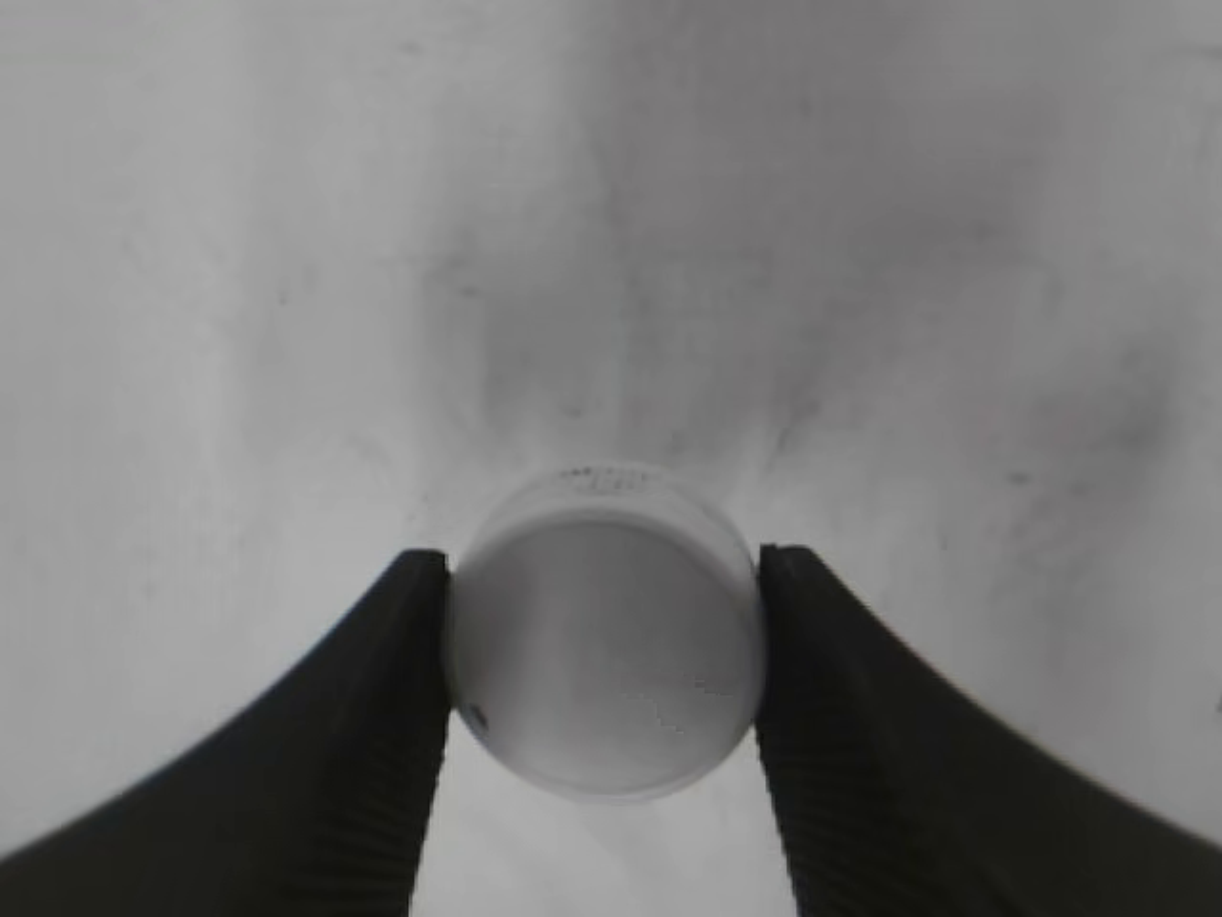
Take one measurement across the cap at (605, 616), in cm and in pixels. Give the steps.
Real size ≈ 4.2 cm
Endpoints: (605, 465), (605, 799)
Size in pixels = 799 - 465 = 334 px
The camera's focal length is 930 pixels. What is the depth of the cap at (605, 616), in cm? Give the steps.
Depth = focal length · real size / size in pixels = 930 · 4.2 / 334 = 11.7 cm
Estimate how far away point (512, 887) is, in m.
0.156
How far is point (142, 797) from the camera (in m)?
0.070
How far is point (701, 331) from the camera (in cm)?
13.6
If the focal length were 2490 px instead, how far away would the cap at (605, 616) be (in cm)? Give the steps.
Depth = focal length · real size / size in pixels = 2490 · 4.2 / 334 = 31.3 cm
